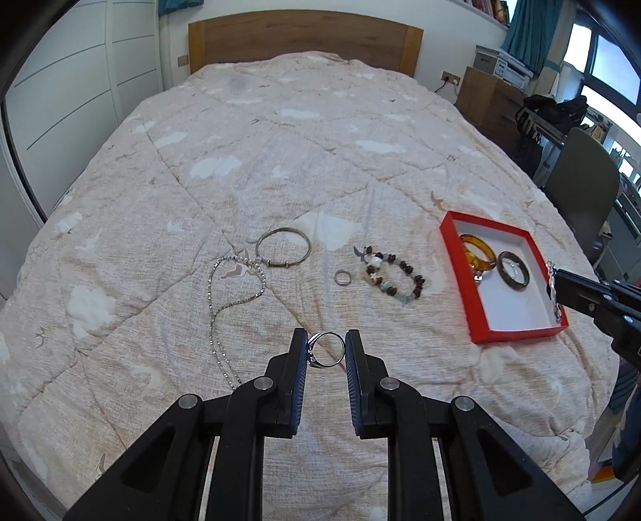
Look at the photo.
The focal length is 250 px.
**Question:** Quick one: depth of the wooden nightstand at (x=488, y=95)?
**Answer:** Looks like 1.074 m.

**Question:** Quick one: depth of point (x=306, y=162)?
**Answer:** Looks like 0.426 m.

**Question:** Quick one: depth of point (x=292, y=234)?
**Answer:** Looks like 0.318 m.

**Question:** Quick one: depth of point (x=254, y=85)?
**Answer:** Looks like 0.773 m.

